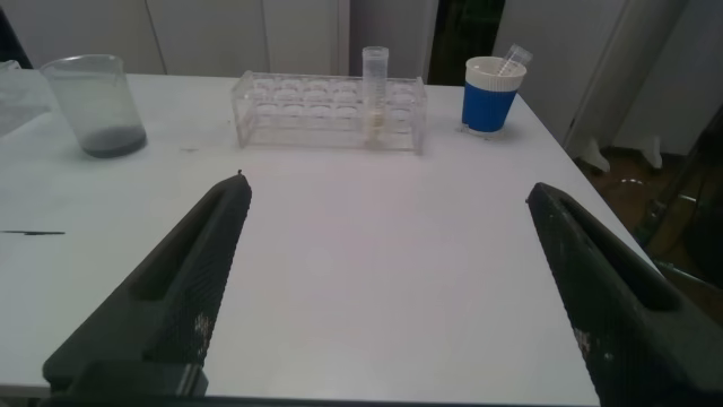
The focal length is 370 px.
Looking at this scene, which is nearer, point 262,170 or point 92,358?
point 92,358

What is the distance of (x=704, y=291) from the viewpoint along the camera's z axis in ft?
3.872

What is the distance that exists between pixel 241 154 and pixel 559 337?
15.52 inches

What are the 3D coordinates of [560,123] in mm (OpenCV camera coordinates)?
(870, -361, 1569)

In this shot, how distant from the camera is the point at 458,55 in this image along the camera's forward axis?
2.750m

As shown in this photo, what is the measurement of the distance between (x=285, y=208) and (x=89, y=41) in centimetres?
135.8

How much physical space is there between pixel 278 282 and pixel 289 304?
0.026 meters

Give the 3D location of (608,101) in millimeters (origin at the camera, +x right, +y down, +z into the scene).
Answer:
(1087, -463, 1581)

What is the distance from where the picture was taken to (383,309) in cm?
29.4

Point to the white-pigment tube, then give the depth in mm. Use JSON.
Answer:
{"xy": [375, 96], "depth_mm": 452}

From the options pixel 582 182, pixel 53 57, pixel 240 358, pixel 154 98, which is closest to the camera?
pixel 240 358

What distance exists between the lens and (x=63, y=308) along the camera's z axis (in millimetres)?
287

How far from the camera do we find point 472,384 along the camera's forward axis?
0.249 metres

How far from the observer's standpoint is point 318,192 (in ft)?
1.341

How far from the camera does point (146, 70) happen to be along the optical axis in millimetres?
1377

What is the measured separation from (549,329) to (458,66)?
8.882 ft

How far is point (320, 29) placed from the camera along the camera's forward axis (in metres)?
1.074

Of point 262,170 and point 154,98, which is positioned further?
point 154,98
